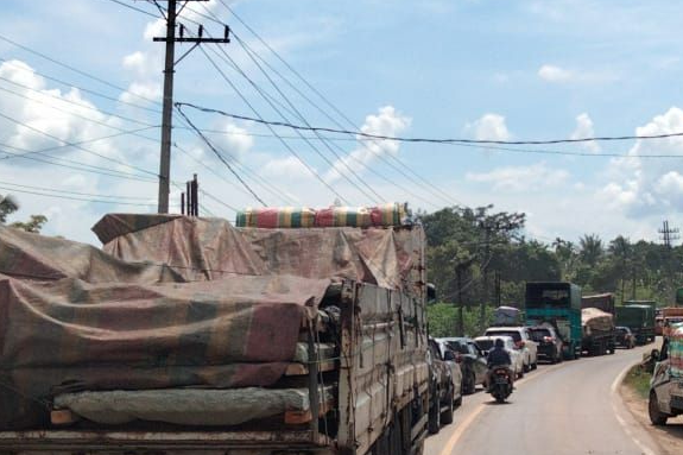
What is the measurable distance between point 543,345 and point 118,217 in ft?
141

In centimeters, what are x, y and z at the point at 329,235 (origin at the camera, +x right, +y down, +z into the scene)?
(-10, 8, 960)

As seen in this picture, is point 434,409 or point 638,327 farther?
point 638,327

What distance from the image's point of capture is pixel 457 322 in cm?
7048

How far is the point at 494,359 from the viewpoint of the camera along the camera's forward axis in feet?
96.5

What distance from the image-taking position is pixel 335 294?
20.5 feet

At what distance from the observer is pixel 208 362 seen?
553cm

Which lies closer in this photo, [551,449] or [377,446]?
[377,446]

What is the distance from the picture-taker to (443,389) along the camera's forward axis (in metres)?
20.0

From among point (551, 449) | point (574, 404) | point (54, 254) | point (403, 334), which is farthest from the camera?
point (574, 404)

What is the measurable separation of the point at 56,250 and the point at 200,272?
1115 mm

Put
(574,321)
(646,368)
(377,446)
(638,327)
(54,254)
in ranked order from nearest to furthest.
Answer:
(54,254) → (377,446) → (646,368) → (574,321) → (638,327)

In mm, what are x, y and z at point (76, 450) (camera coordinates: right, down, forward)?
(-1321, 1128, 5620)

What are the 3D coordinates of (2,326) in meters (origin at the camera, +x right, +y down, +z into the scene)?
(-1.70, 0.51, 5.76)

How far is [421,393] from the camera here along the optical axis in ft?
40.4

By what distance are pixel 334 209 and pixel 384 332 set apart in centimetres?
431

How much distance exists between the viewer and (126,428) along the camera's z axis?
5540 millimetres

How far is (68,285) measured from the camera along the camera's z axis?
6097 millimetres

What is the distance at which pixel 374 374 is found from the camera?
7.52 metres

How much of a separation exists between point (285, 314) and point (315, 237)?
4.04 metres

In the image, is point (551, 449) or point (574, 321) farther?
point (574, 321)

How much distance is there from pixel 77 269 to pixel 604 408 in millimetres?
21812

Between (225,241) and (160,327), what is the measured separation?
305 cm
